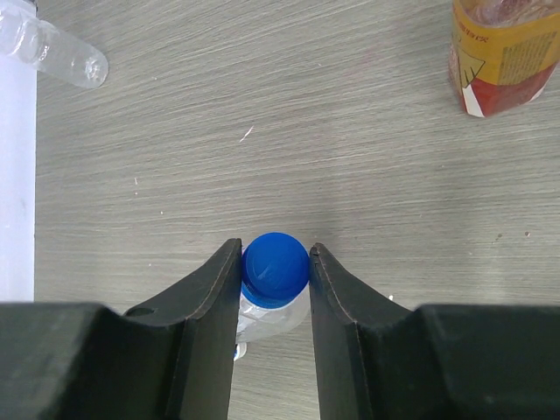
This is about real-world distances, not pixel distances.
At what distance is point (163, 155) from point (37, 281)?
33.7 cm

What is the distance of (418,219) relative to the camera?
1.049 feet

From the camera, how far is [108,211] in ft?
1.642

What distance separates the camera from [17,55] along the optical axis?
426mm

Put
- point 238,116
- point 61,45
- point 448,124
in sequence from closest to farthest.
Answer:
point 448,124, point 238,116, point 61,45

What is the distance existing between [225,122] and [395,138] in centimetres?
20.3

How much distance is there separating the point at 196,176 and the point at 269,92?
138 mm

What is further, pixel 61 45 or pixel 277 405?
pixel 61 45

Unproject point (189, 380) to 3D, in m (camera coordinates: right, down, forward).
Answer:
(-0.018, 0.033, 0.065)

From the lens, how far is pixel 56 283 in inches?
21.57

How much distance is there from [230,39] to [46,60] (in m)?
0.250

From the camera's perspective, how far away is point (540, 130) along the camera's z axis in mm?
282

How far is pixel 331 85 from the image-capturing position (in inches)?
14.25

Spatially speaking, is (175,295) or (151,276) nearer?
(175,295)

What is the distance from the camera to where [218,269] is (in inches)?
4.29

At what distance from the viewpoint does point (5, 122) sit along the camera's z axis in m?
0.607

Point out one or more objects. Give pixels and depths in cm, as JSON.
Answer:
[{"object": "dark blue cap", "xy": [274, 269], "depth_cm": 13.6}, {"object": "amber bottle", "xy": [503, 52], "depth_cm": 19.7}]

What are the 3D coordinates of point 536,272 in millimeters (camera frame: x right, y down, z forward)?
(210, 52, 279)
